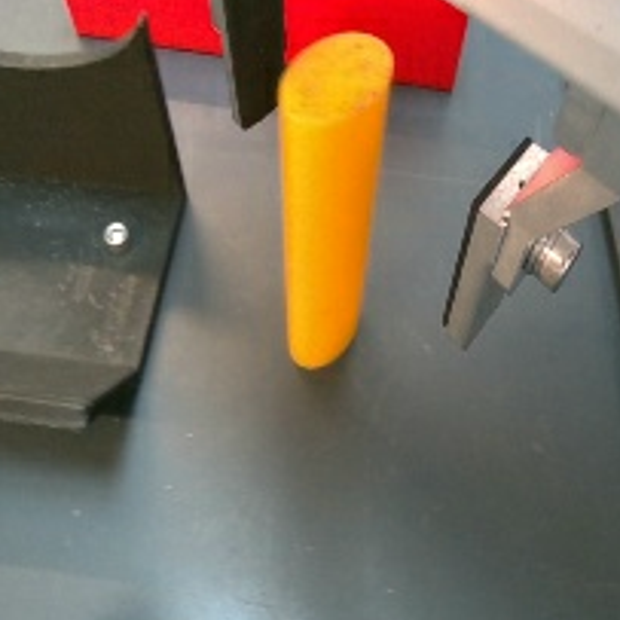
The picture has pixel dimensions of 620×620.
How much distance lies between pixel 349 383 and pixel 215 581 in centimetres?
7.5

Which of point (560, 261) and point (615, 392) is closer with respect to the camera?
point (560, 261)

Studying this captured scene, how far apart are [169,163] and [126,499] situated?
10.9 centimetres

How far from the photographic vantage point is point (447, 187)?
241 mm

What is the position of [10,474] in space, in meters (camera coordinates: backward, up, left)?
(-0.184, -0.046, 0.112)

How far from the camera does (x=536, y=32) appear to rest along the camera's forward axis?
0.065 m

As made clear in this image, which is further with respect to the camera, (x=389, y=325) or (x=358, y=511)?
(x=389, y=325)

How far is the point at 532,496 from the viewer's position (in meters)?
0.179

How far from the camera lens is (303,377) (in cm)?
19.9

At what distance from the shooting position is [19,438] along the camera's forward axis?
189 mm

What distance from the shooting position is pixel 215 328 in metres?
0.209

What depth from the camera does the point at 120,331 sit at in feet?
0.657

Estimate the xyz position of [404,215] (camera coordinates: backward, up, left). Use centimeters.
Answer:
(-23.4, 3.5, -4.7)

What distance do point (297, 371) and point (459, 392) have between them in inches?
2.66

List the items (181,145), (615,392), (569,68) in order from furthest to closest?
(181,145) → (615,392) → (569,68)

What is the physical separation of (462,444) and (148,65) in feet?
0.545

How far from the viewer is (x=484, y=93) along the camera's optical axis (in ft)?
0.889

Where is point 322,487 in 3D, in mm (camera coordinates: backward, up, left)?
(-182, -50, -5)

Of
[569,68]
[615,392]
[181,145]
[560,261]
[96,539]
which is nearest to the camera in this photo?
[569,68]

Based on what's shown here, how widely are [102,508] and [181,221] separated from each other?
103 mm

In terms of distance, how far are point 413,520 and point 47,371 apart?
142 millimetres

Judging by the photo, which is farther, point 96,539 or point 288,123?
point 96,539

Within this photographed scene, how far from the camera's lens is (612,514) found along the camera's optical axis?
0.176m
